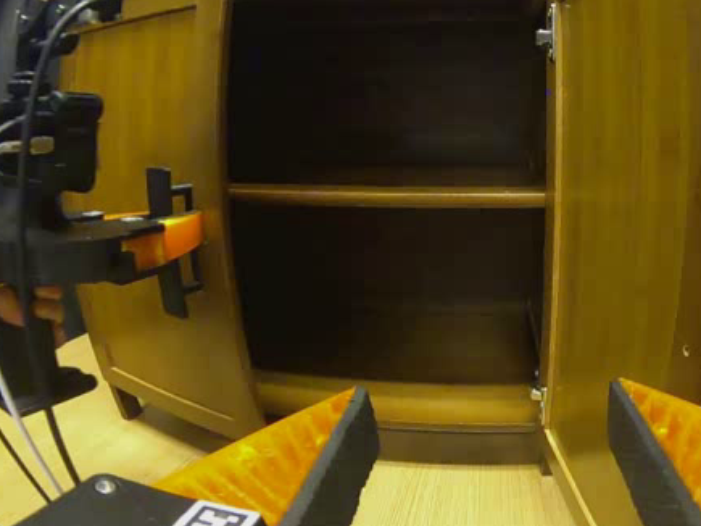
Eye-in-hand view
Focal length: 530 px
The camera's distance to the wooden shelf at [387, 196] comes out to 47.5 centimeters.
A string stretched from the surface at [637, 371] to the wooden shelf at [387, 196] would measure 29.8 centimeters.
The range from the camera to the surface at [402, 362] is 70.7 centimeters.
